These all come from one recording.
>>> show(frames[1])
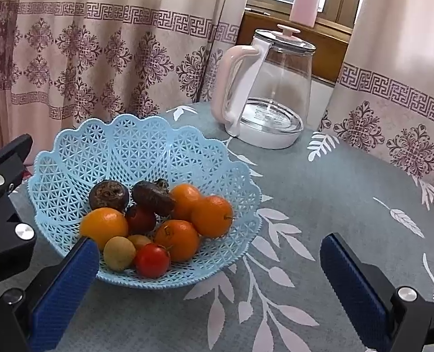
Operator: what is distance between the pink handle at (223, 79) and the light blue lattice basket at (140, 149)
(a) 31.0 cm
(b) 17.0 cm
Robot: b
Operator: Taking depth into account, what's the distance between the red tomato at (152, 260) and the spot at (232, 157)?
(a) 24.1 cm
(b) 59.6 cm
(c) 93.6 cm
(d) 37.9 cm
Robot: a
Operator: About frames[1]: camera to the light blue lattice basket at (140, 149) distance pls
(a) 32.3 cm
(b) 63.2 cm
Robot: a
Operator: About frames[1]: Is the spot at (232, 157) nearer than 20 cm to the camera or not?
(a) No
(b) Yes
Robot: a
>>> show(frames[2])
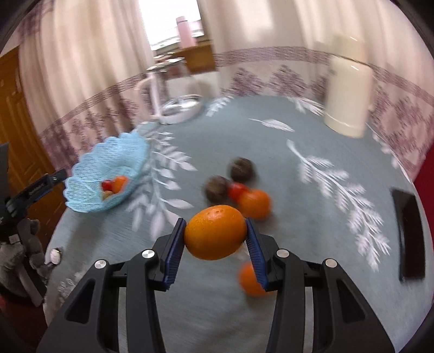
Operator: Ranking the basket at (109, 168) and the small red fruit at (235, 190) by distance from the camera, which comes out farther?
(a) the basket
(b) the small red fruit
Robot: a
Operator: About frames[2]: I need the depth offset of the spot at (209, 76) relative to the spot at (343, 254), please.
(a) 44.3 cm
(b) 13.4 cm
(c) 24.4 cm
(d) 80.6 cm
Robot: a
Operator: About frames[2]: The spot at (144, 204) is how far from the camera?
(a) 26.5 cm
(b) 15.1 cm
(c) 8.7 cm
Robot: a
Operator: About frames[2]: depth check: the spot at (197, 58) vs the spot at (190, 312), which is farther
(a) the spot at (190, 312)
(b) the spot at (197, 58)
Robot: b
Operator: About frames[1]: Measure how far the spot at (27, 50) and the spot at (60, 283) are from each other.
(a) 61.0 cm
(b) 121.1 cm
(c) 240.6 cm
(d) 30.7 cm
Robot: b
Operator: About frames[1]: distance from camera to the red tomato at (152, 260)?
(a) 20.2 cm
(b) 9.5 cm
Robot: a
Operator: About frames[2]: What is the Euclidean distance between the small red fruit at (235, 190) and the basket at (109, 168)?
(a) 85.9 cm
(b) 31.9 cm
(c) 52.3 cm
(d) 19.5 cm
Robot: b
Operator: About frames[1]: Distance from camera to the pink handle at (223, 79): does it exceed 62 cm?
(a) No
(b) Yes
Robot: a
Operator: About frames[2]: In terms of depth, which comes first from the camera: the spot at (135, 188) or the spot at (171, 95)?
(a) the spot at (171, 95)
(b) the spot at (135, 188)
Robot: b
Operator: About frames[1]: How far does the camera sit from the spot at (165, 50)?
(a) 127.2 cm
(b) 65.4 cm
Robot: b
